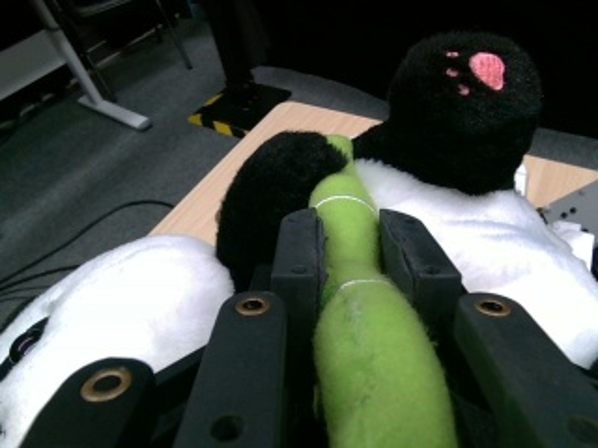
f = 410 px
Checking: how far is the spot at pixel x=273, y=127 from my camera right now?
About 0.646 m from the camera.
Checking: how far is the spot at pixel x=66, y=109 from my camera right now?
About 2.083 m from the camera.
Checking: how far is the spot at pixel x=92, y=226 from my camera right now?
About 1.491 m from the camera.
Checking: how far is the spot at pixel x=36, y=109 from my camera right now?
About 2.122 m from the camera.
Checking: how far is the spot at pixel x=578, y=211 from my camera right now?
About 0.298 m from the camera.
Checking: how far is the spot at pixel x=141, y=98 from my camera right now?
About 2.054 m from the camera.
